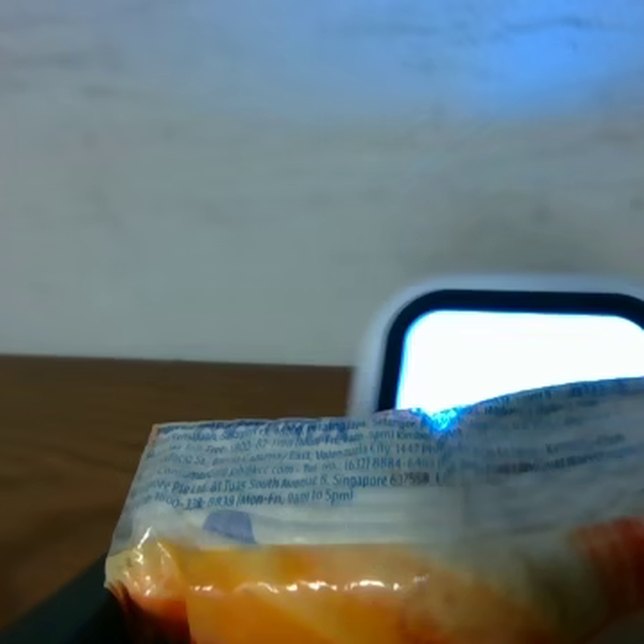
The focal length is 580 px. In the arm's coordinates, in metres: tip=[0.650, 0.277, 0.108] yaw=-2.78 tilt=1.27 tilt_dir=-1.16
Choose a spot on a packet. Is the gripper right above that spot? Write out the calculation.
Packet: pixel (517, 519)
Spot straight below the gripper: (394, 532)
Gap right in the picture ≈ 0.018 m
Gap up in the picture ≈ -0.015 m (measured parallel to the ground, though from here the point appears above the landing spot)
Picture right, in the arm's axes = (cos(yaw), sin(yaw)) = (cos(-2.78), sin(-2.78)) = (-0.935, -0.354)
Picture up, in the arm's axes = (-sin(yaw), cos(yaw)) = (0.354, -0.935)
Move = gap right × picture right + gap up × picture up = 0.018 × (-0.935, -0.354) + (-0.015) × (0.354, -0.935) = (-0.022, 0.008) m
Target = tip + move = (0.650, 0.277) + (-0.022, 0.008) = (0.628, 0.285) m
Distance to move = √((-0.022)² + 0.008²) = 0.023 m
Lined up (within 0.02 m)? 0.023 ≥ 0.02, so no
